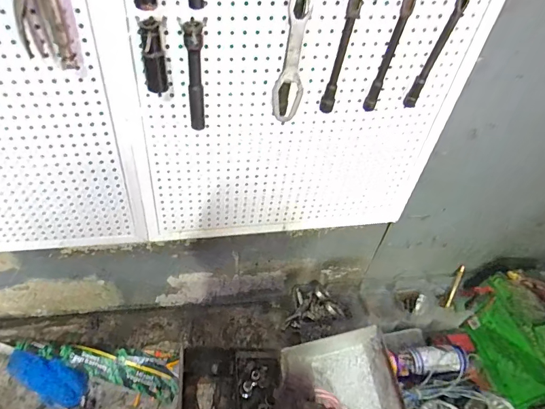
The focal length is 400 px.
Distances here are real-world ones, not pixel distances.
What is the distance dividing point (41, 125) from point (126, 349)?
499 mm

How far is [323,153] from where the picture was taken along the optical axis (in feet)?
2.252

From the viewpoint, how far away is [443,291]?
43.09 inches

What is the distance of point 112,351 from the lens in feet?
2.740

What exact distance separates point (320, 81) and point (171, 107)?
0.211m

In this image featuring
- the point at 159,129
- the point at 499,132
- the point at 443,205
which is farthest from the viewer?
the point at 443,205

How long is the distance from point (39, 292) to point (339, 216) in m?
0.679

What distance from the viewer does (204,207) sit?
0.712m

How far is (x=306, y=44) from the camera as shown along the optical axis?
55.9 cm

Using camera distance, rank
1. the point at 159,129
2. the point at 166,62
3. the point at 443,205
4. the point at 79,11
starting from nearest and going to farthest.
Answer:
1. the point at 79,11
2. the point at 166,62
3. the point at 159,129
4. the point at 443,205

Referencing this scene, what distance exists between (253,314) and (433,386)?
0.410 meters

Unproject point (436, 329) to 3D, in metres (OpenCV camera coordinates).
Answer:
(0.419, 0.326, 1.049)

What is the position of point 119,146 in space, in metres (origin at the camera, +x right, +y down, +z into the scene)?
(-0.231, -0.085, 0.602)

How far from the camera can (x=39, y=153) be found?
57.8 centimetres

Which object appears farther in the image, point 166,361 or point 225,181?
point 166,361

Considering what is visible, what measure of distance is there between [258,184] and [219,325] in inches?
15.77

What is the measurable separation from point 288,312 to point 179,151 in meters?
0.516

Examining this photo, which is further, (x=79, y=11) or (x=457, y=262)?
(x=457, y=262)

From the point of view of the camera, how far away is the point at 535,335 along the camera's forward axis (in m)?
0.952

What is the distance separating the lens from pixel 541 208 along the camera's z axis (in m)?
0.974

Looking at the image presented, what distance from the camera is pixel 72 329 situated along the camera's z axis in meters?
0.860

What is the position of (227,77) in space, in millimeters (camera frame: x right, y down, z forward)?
(-62, -167, 561)

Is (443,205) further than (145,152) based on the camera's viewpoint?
Yes
